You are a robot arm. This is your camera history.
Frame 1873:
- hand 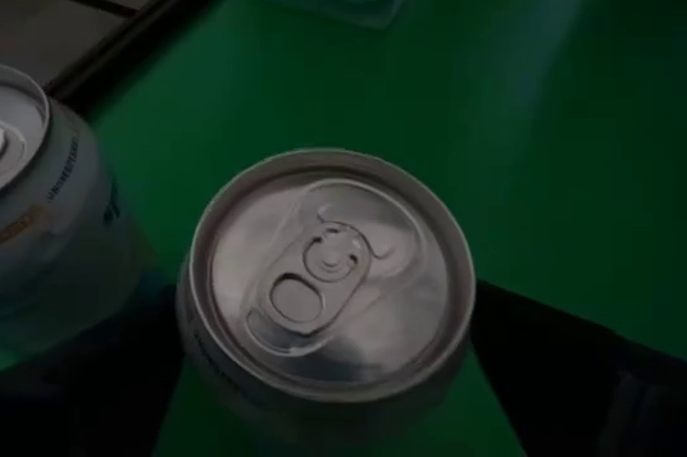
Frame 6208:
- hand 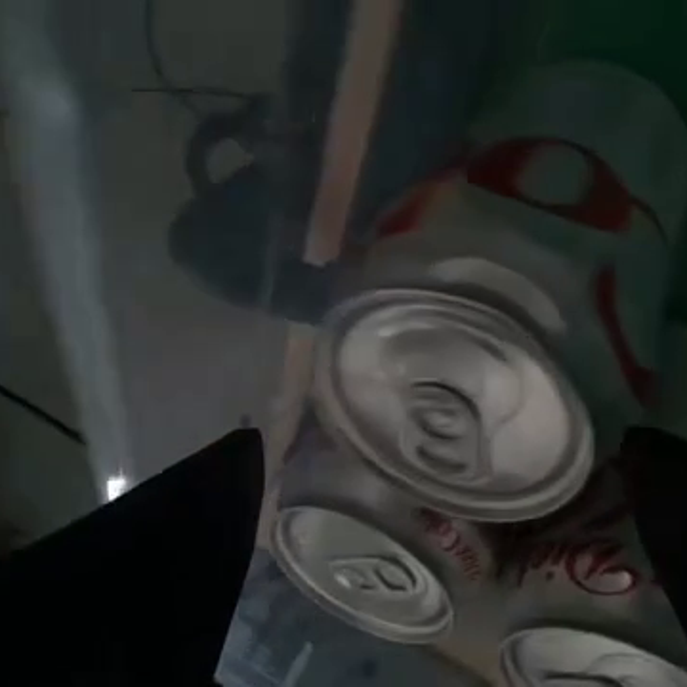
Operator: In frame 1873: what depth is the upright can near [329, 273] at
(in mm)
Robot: 85 millimeters.
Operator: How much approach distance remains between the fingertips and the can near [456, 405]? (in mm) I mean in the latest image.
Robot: Approximately 9 millimeters.
